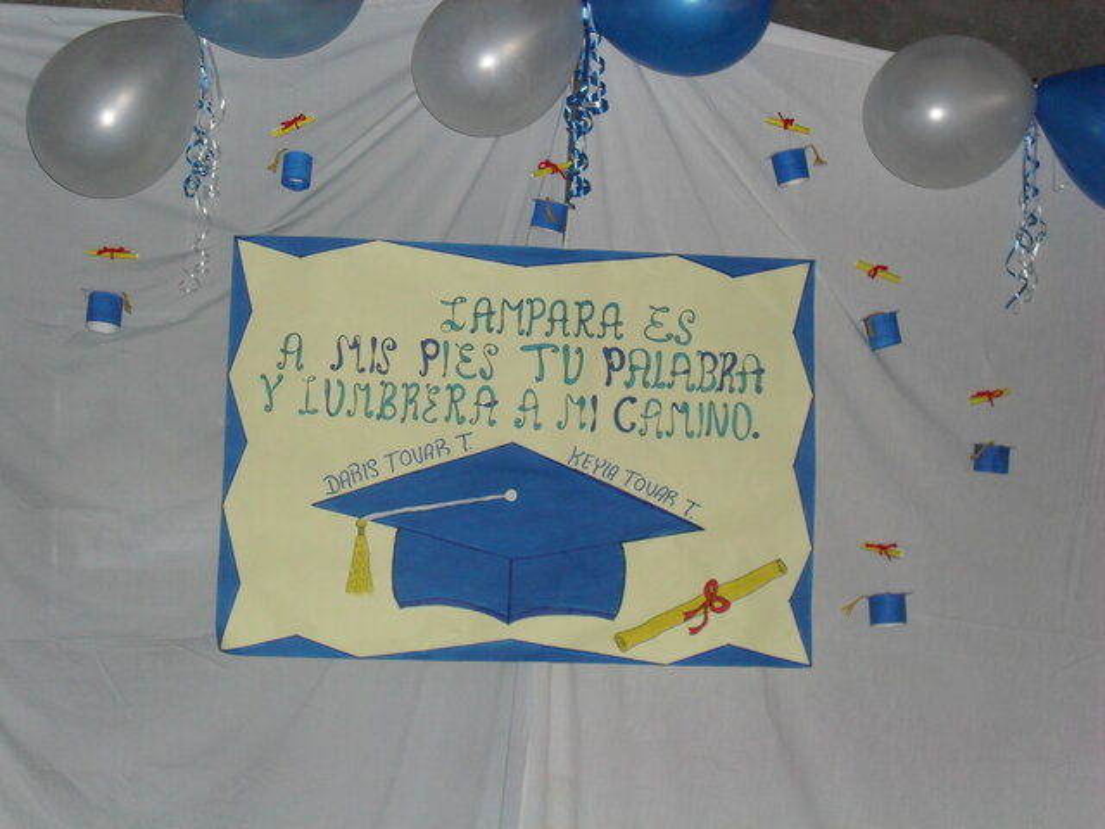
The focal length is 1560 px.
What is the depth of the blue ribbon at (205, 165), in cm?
188.0
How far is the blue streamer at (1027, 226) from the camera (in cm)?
196.0
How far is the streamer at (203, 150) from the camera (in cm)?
188.0
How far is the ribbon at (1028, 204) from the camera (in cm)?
196.0
